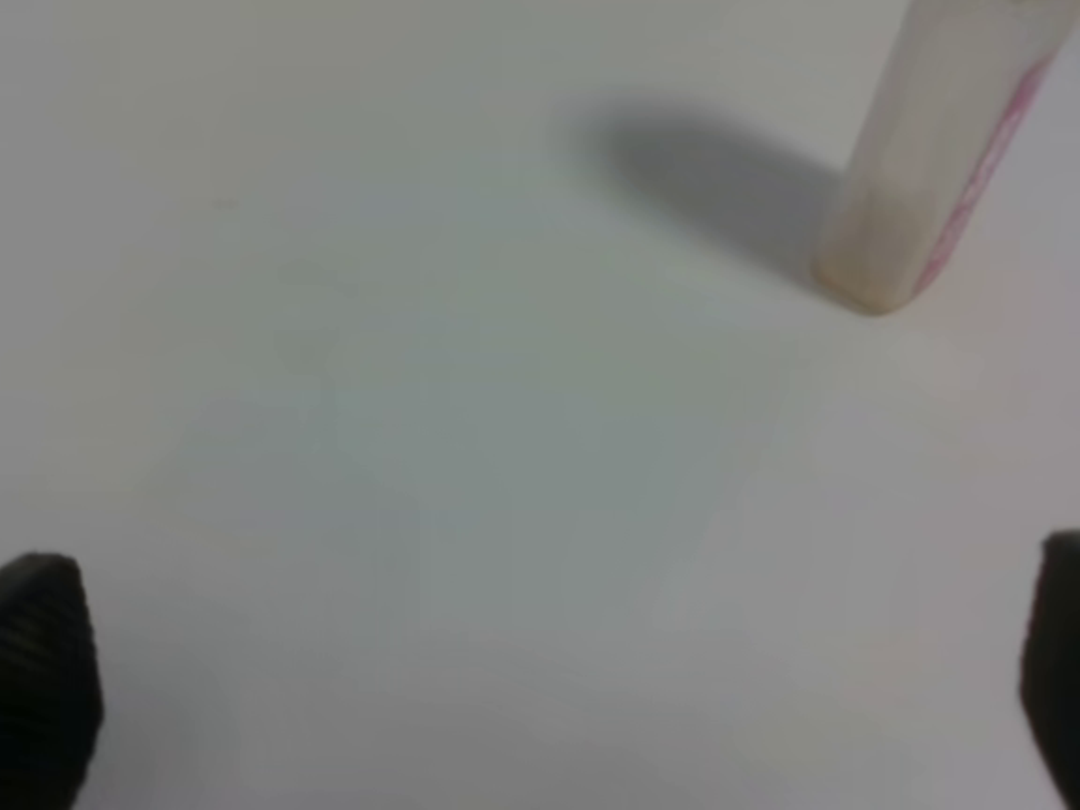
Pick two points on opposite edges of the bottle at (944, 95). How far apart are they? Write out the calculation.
Physical size ≈ 4.2 cm
Edge pixels: (888, 66), (1014, 132)
Size in the image = √((1014 - 888)² + (132 - 66)²) = 142 px
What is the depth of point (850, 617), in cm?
32.7
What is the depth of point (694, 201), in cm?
42.7
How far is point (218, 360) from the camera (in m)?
0.375
